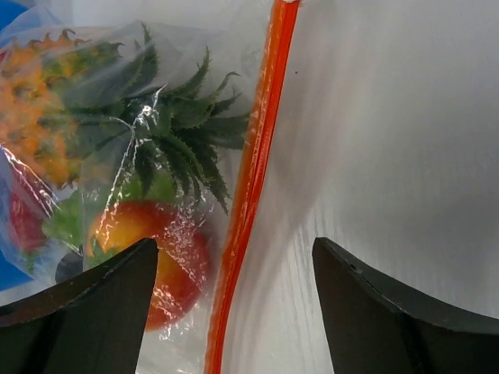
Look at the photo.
Q1. Horizontal alignment with the tomato at pixel (167, 257) requires moving which way, left or right?
A1. left

Q2. Determine the axial distance between the fingertips and the tomato at pixel (167, 257).
A2. about 2.0 cm

